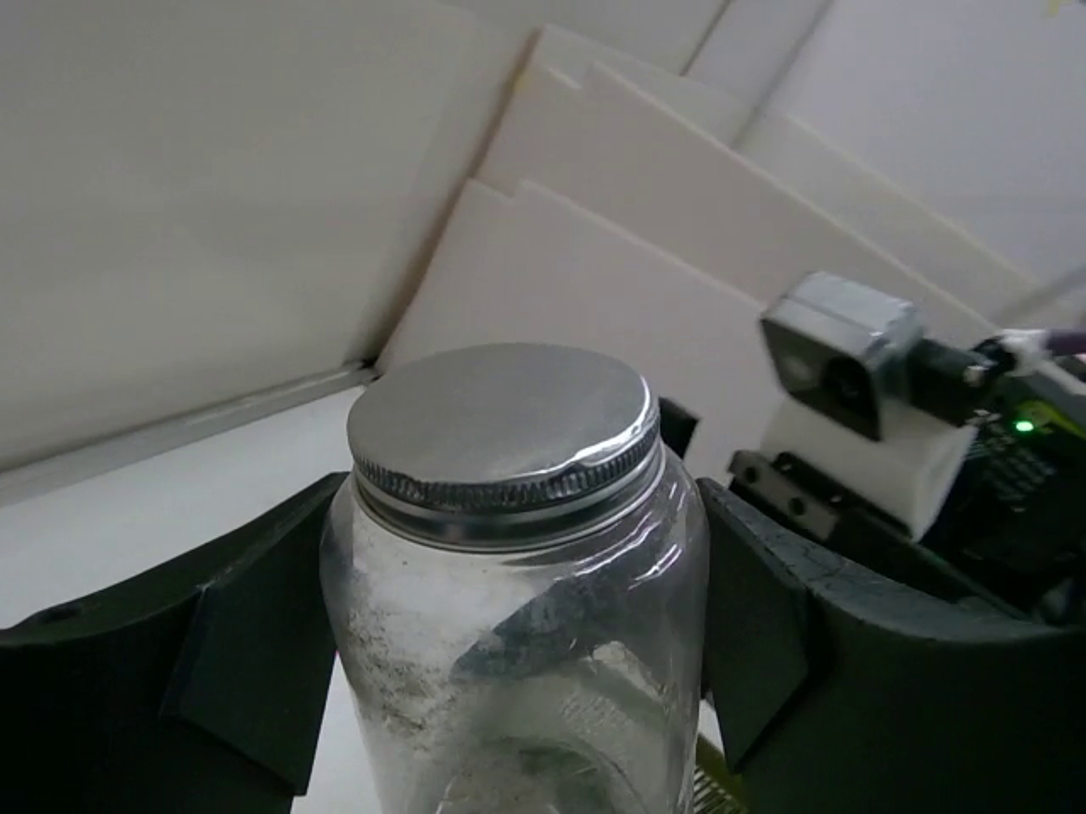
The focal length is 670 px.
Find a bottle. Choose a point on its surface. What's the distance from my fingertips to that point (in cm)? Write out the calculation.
Where the fingertips would meet: at (521, 488), depth ≈ 14.9 cm
Bottle: at (515, 546), depth ≈ 9.9 cm
Forward = object depth - fingertip depth = 9.9 - 14.9 = -5.0 cm
Right of the fingertips ≈ 0.1 cm
Down from the fingertips ≈ 0.3 cm
Distance = sqrt(forward^2 + right^2 + down^2) = sqrt((-5.0)^2 + 0.1^2 + 0.3^2) = 5.0 cm
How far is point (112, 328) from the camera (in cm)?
64.5
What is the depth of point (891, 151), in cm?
168.9
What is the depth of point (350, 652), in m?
0.113
